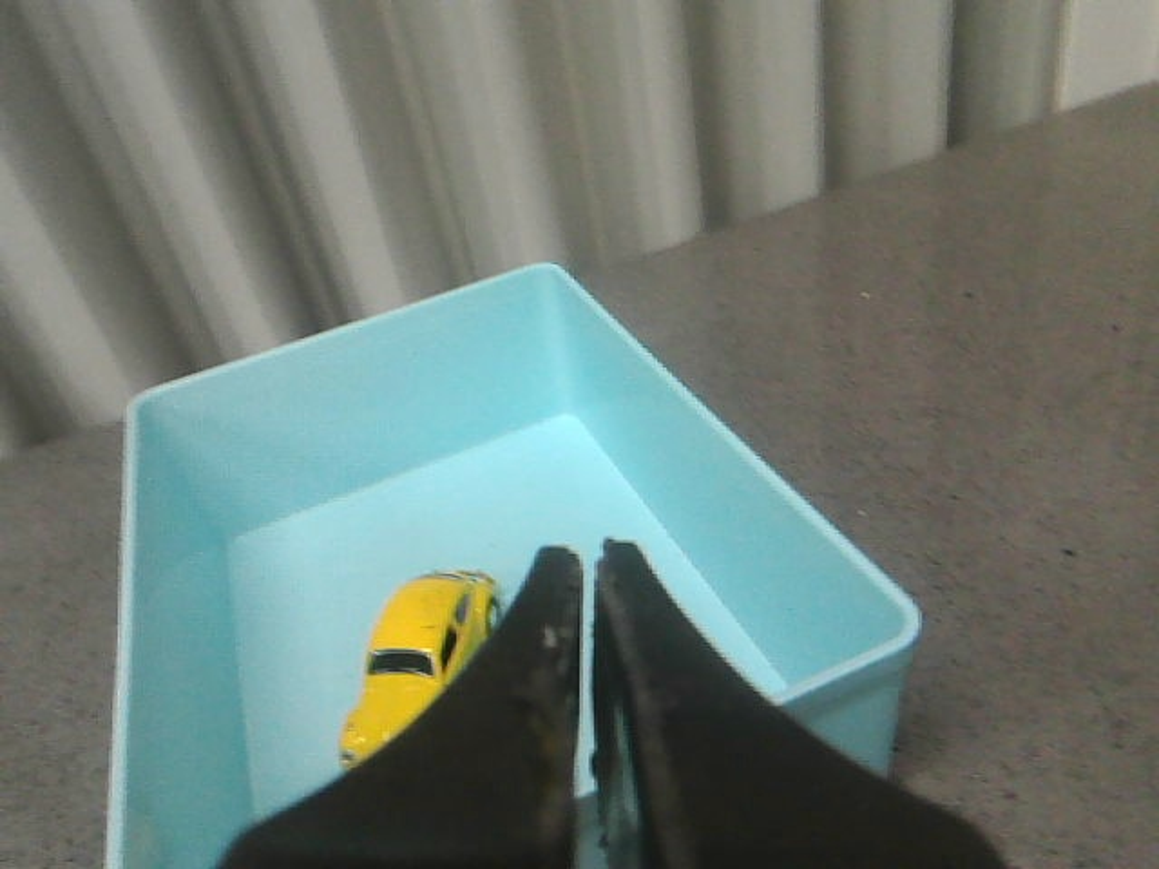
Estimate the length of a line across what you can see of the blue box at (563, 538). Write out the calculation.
Actual size ≈ 25.2 cm
Edge pixels: (122, 601), (807, 504)
Size in the image = √((807 - 122)² + (601 - 504)²) = 692 px
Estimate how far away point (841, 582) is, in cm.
29.4
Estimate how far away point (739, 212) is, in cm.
76.3
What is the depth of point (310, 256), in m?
0.661
